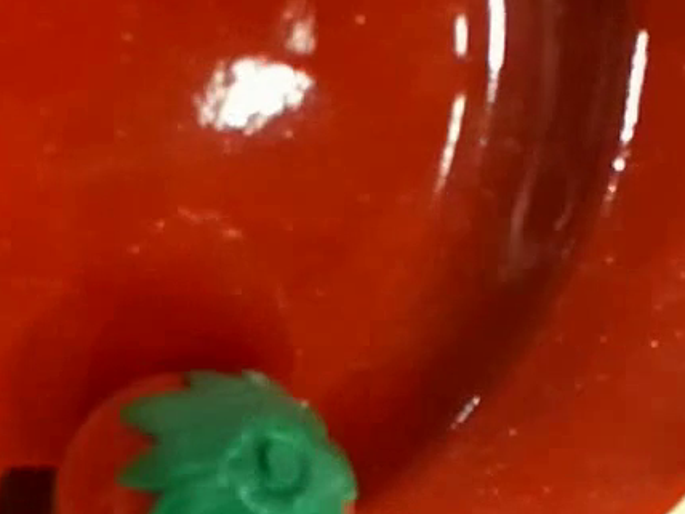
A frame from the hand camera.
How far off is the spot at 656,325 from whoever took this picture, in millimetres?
178 mm
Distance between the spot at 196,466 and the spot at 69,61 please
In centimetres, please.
5.7 cm
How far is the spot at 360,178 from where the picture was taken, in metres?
0.174 m
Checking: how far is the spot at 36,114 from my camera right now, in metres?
0.158 m
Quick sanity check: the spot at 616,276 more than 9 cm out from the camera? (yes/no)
Yes
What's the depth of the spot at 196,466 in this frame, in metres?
0.156 m
